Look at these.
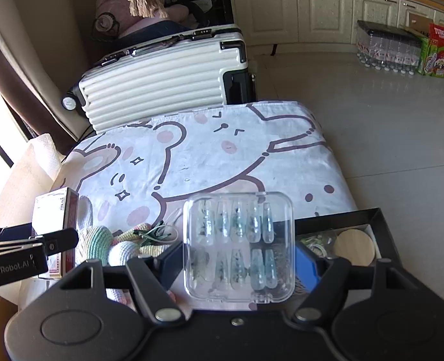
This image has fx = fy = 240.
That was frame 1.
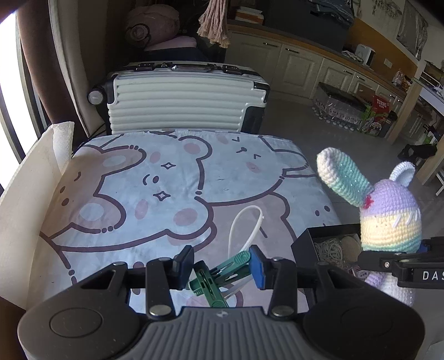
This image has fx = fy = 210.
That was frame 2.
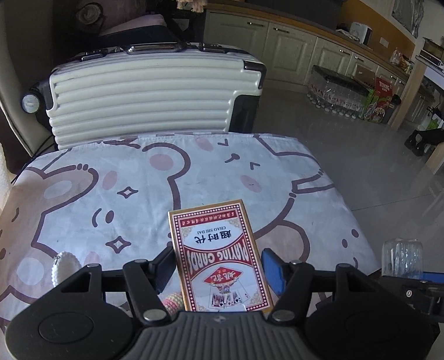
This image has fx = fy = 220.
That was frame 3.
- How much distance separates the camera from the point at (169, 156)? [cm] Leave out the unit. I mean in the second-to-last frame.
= 51.2
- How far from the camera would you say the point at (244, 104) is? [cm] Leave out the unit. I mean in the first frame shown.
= 56.3
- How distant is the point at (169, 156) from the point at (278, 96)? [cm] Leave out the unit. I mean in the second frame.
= 121.1
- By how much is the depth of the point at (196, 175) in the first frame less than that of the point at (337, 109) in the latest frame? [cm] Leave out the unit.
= 78.8
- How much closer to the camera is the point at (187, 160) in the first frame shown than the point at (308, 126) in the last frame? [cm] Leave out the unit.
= 55.4
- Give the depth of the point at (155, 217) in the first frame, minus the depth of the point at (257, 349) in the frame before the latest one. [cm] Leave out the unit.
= 34.0
